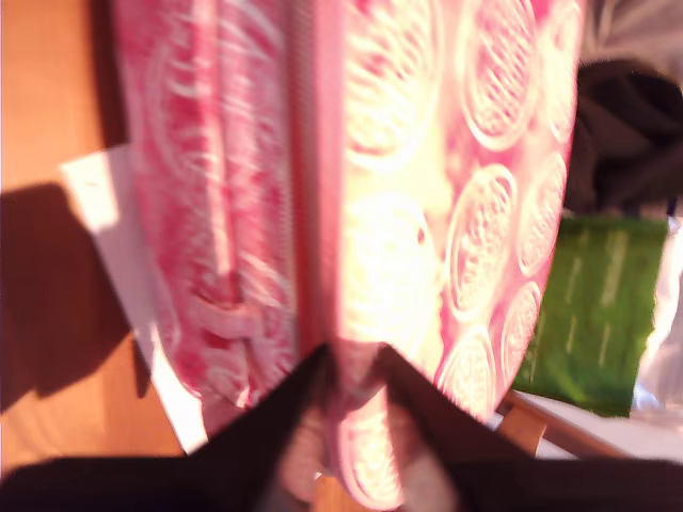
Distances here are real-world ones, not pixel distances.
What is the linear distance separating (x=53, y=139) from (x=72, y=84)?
1.7cm

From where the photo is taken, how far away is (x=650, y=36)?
1.247 ft

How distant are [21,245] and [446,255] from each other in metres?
0.13

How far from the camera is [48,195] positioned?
0.477ft

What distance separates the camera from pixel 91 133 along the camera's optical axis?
0.15 metres

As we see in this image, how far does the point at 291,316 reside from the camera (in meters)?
0.13

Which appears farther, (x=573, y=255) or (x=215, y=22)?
(x=573, y=255)

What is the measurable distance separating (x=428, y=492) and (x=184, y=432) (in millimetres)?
145

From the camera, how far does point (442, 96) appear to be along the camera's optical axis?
5.25 inches

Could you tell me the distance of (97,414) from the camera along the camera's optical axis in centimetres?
17.0

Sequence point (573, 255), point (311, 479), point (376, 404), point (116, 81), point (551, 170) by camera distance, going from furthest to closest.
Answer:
1. point (573, 255)
2. point (551, 170)
3. point (116, 81)
4. point (376, 404)
5. point (311, 479)

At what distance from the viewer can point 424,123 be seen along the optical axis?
128mm

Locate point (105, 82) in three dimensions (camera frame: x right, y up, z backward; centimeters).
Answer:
(-7.6, 5.5, -15.2)

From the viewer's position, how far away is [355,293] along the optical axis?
12.3 centimetres

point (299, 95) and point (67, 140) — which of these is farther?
point (67, 140)

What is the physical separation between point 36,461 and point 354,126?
5.85 inches

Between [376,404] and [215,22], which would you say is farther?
[376,404]

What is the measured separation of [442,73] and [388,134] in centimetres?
3.0

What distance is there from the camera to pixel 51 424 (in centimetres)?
15.8

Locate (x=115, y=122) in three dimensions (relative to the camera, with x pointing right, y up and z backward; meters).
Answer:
(-0.075, 0.044, -0.157)

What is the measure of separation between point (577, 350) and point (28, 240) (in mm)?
410

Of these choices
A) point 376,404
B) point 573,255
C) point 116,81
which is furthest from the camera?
point 573,255

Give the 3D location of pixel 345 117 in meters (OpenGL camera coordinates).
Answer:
(-0.001, 0.030, -0.103)
